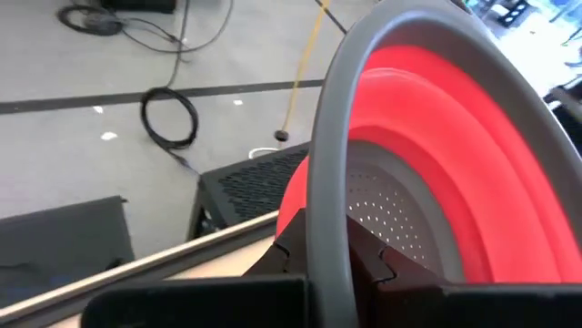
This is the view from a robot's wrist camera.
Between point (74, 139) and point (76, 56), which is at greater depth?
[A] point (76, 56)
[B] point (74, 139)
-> A
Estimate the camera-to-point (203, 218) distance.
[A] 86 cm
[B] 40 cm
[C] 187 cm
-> A
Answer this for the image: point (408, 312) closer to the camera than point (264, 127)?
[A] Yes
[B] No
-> A
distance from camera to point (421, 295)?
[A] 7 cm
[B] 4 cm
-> B
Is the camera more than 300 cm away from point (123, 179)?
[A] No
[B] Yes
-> A
